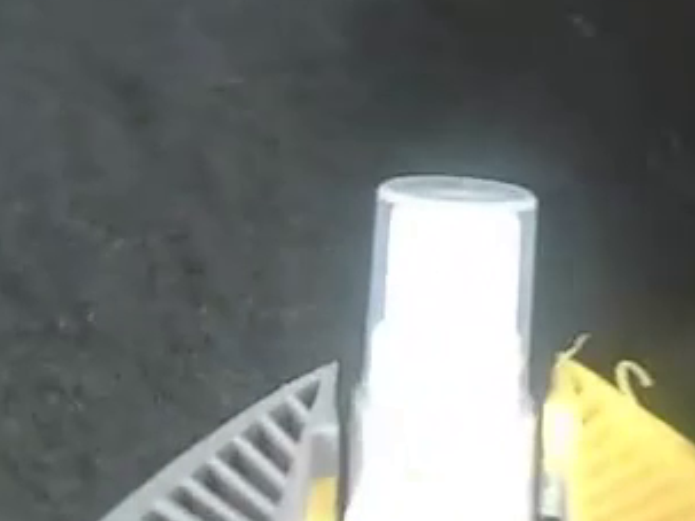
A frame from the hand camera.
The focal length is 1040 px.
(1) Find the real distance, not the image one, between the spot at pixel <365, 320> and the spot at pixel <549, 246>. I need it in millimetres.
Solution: Around 23 millimetres
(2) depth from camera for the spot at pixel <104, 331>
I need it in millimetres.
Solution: Around 128 millimetres
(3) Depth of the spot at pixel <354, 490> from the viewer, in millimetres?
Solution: Around 120 millimetres
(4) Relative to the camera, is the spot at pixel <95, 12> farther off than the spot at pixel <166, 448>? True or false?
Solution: False
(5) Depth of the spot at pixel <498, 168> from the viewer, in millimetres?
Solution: Around 113 millimetres
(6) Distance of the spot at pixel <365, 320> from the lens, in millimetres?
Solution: Around 121 millimetres
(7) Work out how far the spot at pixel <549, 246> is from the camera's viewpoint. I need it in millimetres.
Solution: Around 117 millimetres
